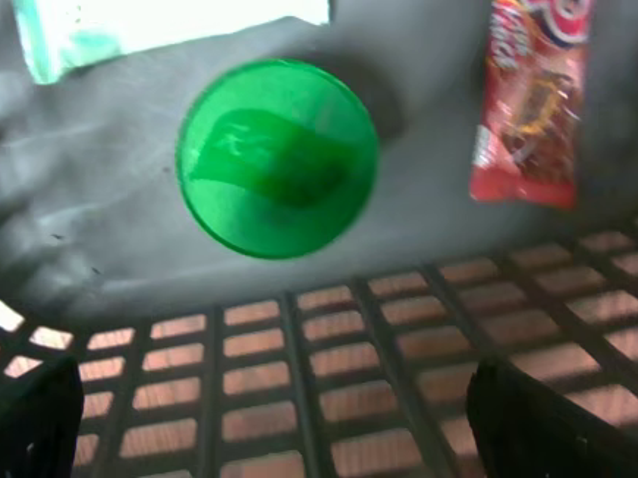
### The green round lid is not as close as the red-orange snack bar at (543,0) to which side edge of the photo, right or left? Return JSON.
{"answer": "right"}

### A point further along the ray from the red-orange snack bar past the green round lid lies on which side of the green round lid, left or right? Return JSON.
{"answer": "left"}

